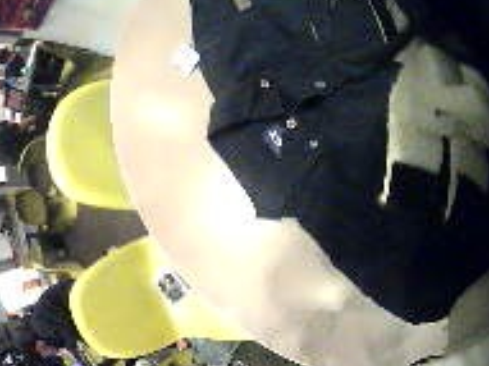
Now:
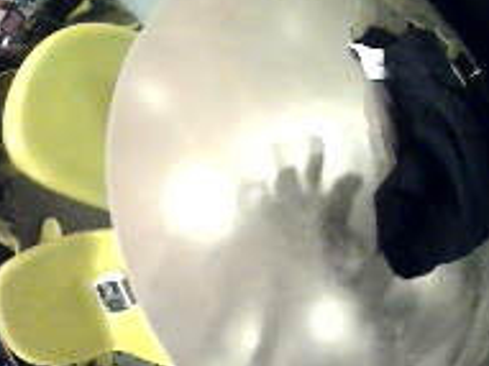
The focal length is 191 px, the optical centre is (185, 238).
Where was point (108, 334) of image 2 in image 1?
[176, 321]
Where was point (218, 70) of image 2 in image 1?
[157, 91]
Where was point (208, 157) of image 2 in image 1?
[168, 142]
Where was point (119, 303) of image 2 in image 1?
[177, 291]
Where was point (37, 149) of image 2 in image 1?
[81, 183]
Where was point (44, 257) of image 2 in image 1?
[109, 265]
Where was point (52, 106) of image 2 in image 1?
[80, 153]
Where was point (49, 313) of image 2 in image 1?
[122, 311]
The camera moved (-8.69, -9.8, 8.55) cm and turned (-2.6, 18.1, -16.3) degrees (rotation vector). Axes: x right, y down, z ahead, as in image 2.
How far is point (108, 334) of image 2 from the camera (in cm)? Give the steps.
In image 1: (176, 321)
Lens distortion: too large to triangulate
Depth ~ 69.5 cm
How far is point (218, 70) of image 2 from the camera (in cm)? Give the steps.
In image 1: (157, 91)
Lens distortion: too large to triangulate
Depth ~ 15.5 cm
